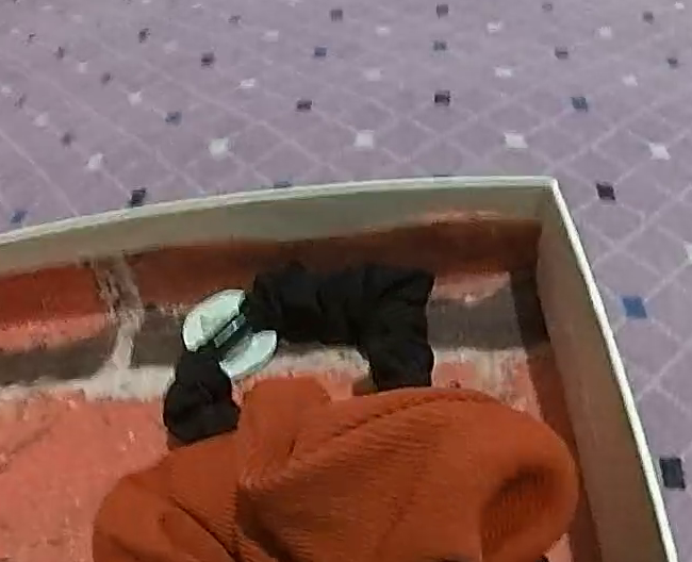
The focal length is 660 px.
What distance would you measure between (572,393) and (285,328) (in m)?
0.07

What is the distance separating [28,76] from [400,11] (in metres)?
0.21

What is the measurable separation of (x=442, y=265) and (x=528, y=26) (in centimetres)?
18.5

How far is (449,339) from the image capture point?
0.17m

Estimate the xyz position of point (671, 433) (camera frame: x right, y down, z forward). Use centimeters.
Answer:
(7.8, 3.5, 14.2)

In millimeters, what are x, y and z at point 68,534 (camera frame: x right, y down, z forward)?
(-69, 57, 140)

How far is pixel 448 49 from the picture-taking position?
283 mm

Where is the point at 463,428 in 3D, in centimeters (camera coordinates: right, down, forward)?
(1.6, 2.0, 8.8)

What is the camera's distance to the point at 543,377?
0.16m

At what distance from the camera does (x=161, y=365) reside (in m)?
0.17

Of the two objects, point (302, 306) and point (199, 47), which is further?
point (199, 47)

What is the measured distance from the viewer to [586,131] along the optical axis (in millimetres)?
230

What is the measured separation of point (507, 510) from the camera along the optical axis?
0.09m

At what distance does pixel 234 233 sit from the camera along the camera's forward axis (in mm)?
172

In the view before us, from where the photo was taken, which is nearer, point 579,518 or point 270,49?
point 579,518

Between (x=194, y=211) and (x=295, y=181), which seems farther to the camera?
(x=295, y=181)

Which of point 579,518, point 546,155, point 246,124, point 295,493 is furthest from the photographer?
point 246,124

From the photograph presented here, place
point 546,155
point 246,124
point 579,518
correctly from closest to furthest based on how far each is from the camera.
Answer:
point 579,518 → point 546,155 → point 246,124

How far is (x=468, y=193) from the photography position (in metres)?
0.16

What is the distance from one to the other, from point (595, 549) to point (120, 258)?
0.14m

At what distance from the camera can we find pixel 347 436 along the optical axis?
8.9 cm

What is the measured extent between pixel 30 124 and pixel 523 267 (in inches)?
9.61

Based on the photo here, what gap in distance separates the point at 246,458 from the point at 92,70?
28.8 cm
